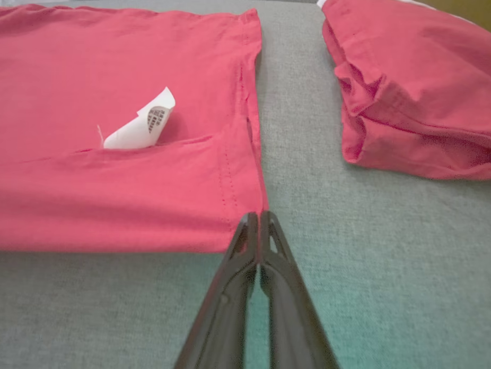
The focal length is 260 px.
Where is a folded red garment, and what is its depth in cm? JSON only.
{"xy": [446, 93], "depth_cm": 14.9}
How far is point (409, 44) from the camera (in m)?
0.165
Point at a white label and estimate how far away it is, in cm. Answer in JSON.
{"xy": [141, 125], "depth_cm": 14.5}
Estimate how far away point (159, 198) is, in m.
0.127
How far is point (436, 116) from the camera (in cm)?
14.7
